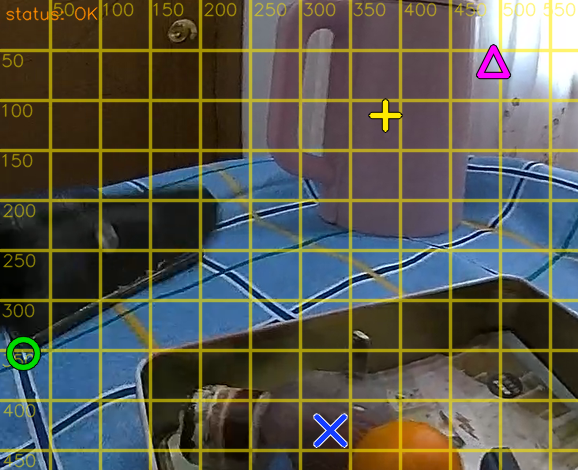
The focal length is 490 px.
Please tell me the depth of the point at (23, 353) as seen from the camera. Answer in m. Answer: 0.265 meters
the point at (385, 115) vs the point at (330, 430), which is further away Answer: the point at (385, 115)
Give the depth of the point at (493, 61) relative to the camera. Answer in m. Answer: 0.951 meters
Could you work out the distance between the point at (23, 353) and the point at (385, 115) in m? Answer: 0.317 meters
